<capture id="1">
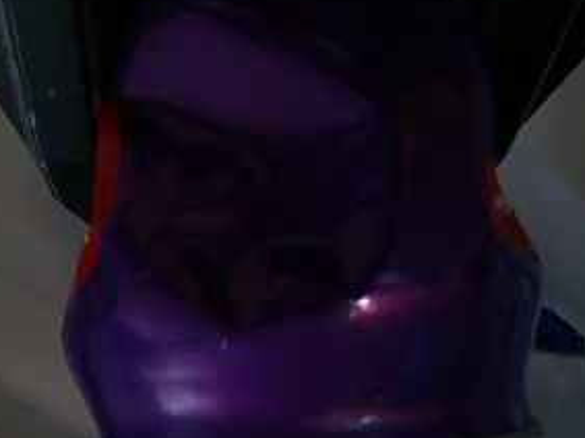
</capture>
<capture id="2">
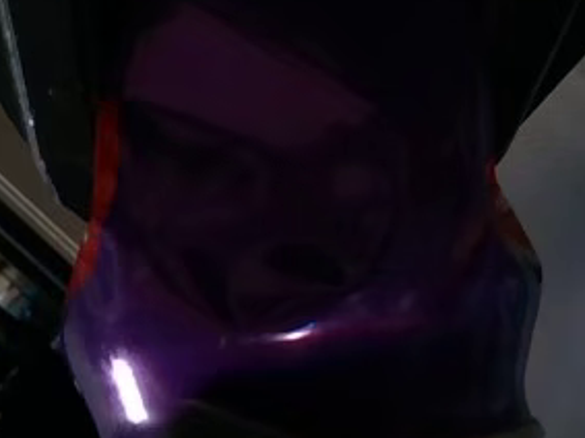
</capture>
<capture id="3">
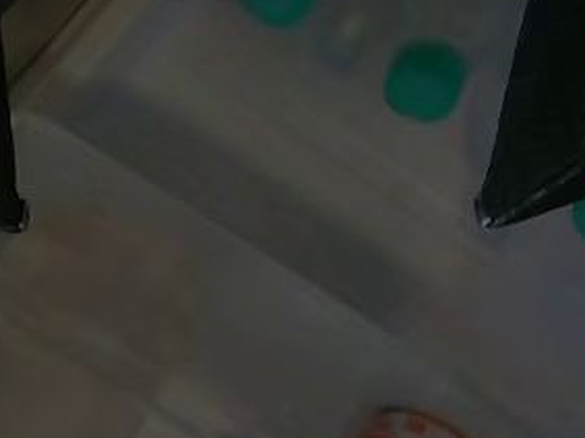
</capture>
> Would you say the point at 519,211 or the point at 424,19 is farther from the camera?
The point at 424,19.
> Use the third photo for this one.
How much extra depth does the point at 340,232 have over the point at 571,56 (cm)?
Approximately 26.1 cm.
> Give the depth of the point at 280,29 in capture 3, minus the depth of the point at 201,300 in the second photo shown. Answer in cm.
30.1 cm.
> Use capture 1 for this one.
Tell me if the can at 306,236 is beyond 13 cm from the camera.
No.
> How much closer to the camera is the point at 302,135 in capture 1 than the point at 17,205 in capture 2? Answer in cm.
21.9 cm.
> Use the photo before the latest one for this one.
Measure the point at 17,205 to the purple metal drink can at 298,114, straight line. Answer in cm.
Approximately 24.1 cm.
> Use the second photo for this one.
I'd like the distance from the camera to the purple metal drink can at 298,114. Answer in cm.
Approximately 7.3 cm.
